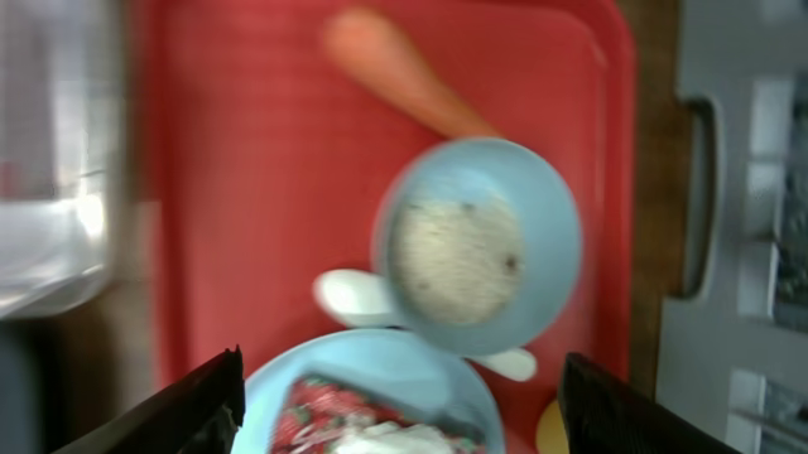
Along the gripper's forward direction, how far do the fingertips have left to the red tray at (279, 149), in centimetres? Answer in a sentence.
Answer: Depth-wise, along the approach, the red tray at (279, 149) lies in front of the fingers by 16.1 centimetres.
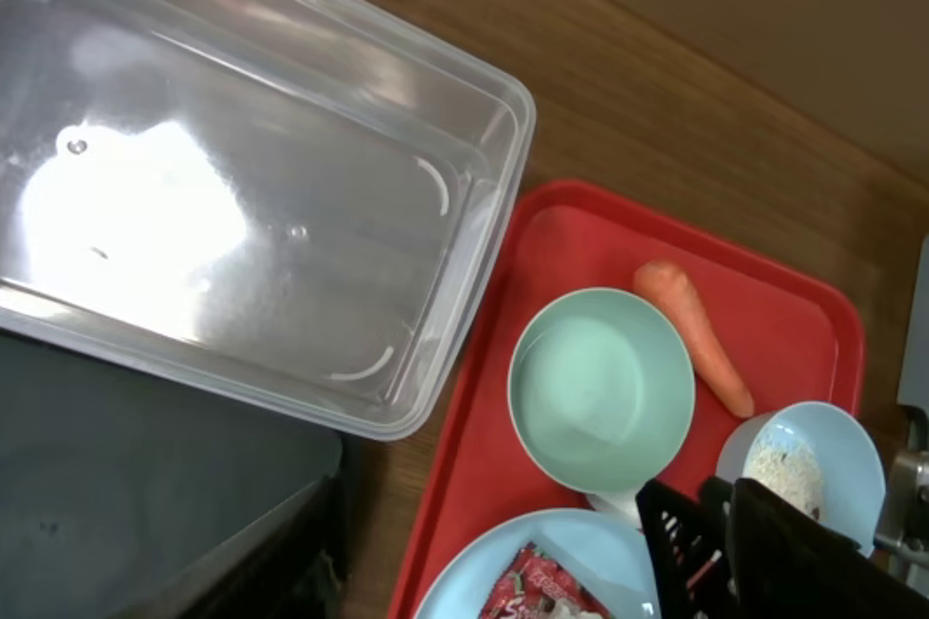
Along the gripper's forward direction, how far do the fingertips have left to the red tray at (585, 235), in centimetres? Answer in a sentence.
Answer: Depth-wise, along the approach, the red tray at (585, 235) lies in front of the fingers by 30.4 centimetres.
